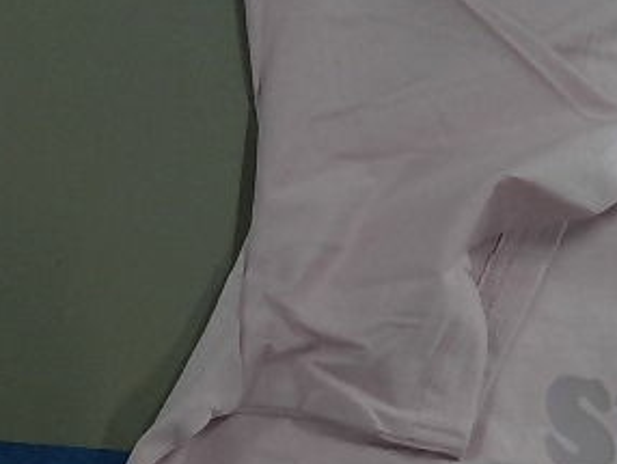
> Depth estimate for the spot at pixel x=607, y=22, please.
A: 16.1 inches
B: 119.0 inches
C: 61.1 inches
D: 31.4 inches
A
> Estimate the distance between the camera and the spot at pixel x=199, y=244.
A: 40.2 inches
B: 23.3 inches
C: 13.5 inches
C
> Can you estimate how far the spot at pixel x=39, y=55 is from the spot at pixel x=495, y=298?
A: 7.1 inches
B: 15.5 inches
A
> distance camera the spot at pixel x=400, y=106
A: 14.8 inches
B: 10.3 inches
A
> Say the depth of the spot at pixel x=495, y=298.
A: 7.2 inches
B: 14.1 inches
B
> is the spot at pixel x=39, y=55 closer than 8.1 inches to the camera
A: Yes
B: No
B
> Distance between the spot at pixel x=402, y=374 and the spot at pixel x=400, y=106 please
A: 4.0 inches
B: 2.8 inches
A
